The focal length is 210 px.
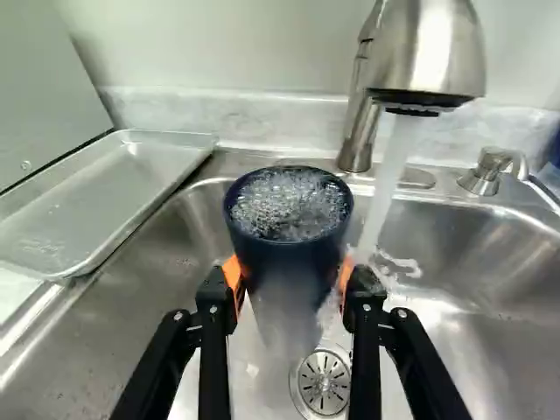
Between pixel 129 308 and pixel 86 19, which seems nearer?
pixel 129 308

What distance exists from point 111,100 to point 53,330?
0.455 meters

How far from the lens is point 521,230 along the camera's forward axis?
0.280 metres

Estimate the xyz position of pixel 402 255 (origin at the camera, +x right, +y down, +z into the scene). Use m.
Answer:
(0.203, 0.067, 0.371)

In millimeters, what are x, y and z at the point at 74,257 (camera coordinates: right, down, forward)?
(-234, 43, 225)

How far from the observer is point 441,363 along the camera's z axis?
0.305ft

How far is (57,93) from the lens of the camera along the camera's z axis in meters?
0.325

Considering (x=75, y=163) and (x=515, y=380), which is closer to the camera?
(x=515, y=380)

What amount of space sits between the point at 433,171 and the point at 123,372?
20.97 inches

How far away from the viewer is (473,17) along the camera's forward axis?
0.274 feet

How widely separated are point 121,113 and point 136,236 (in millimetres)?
355

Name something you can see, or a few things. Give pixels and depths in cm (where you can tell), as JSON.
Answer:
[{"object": "faucet", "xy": [428, 47], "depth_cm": 7.8}, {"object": "dark blue cup", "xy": [282, 272]}, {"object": "metal tray", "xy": [96, 196], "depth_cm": 31.2}]

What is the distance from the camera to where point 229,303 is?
0.132 m

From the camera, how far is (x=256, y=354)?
0.349 metres

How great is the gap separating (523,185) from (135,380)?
1.710ft

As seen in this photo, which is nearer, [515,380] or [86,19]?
[515,380]

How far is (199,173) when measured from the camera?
1.171 ft

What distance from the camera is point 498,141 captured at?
1.139ft
